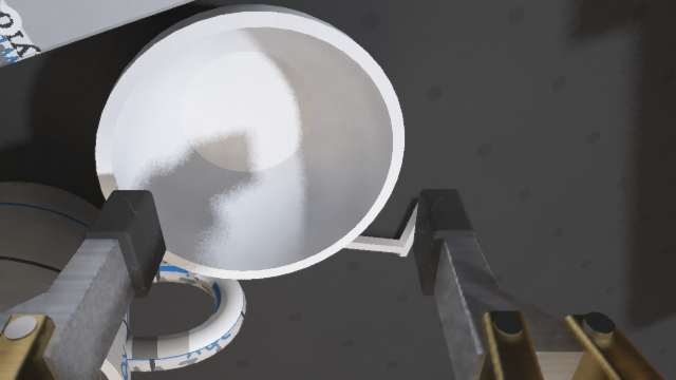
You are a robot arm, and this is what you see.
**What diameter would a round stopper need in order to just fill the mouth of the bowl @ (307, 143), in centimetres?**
7.7

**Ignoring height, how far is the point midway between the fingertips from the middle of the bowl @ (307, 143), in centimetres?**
0.4

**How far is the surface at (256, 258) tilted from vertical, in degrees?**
5

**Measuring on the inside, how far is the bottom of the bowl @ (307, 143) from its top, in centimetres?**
3.4

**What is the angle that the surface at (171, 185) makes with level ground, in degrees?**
57

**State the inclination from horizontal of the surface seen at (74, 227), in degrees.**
82

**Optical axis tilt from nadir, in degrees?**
37

